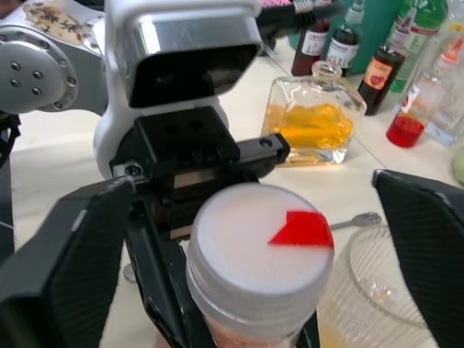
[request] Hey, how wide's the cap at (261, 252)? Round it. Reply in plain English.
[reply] 4 centimeters or so.
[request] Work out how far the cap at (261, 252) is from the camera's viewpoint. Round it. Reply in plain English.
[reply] Roughly 9 centimeters.
